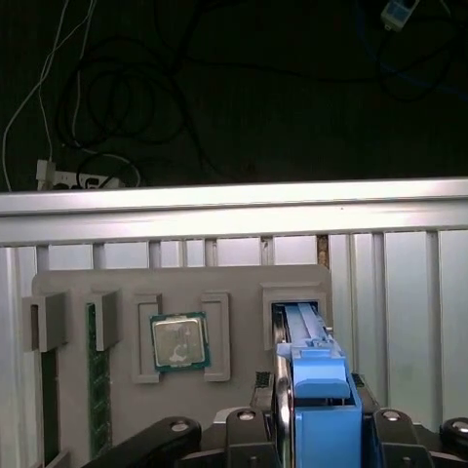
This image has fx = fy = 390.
> How wide do my fingers need to spread to hold the chip?
Probably around 37 mm.
> Straight-line distance, the chip at column 177, row 341 to the clamped disk at column 321, row 385?
Straight line: 160 mm.
> Of the chip and the clamped disk, which sits deeper in the scene?
I think the chip.
